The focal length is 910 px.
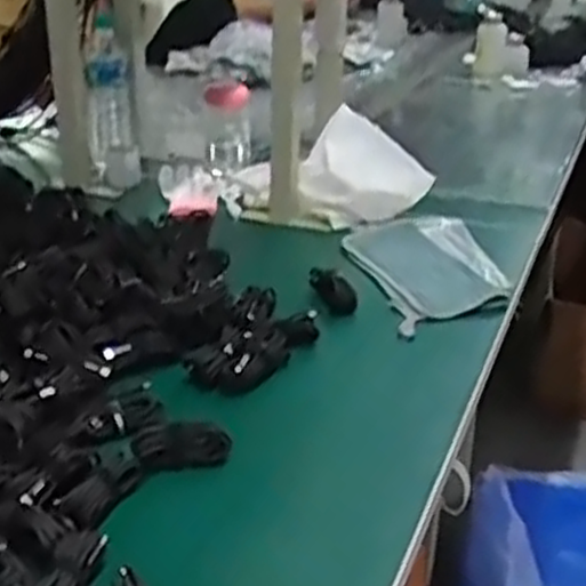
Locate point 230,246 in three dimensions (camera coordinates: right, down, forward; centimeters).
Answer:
(-8.2, -6.1, 119.2)

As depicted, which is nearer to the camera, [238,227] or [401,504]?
[401,504]

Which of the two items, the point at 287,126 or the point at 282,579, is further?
the point at 287,126

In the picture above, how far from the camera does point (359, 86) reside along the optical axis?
2.248 metres

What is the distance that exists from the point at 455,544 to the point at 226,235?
0.606 metres

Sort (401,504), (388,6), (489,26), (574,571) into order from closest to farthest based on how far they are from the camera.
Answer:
1. (401,504)
2. (574,571)
3. (489,26)
4. (388,6)

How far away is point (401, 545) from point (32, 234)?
60.7 cm

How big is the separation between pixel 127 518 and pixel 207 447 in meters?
0.107

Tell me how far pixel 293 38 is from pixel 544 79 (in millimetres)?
1315

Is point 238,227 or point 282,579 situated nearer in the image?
point 282,579

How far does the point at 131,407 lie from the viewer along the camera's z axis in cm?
80.0

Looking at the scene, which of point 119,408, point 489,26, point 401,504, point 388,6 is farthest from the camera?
point 388,6

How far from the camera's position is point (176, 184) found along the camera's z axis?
1.378m

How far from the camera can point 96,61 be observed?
1.385 meters

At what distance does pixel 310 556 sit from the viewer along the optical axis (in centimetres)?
67.0

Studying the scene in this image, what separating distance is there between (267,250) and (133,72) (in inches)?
18.33

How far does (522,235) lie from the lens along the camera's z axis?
1.230 meters

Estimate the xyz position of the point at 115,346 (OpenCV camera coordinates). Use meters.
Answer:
(-0.171, 0.052, 0.877)

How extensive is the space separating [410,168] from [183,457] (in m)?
0.634

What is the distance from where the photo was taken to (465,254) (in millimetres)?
1153

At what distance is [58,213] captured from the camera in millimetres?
1116

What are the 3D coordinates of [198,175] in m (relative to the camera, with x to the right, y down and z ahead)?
(-0.144, -0.178, 1.388)

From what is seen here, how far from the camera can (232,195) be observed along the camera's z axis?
131.5 centimetres
